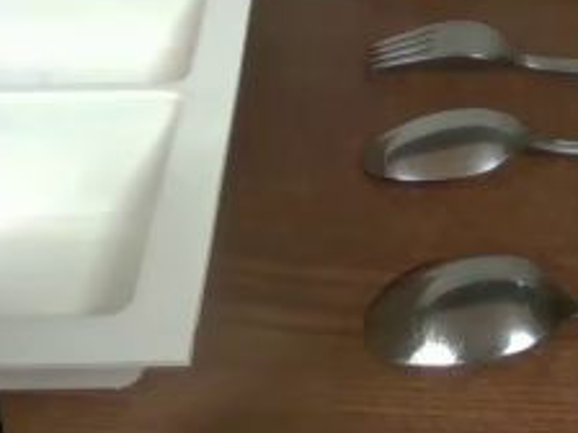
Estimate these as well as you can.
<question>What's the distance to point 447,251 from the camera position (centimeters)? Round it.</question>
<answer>30</answer>
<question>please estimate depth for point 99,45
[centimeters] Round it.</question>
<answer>39</answer>
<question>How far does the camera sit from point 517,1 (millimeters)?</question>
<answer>410</answer>
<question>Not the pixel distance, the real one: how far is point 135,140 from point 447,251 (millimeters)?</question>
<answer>120</answer>
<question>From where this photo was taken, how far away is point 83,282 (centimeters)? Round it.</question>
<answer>31</answer>
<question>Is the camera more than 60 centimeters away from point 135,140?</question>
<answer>No</answer>
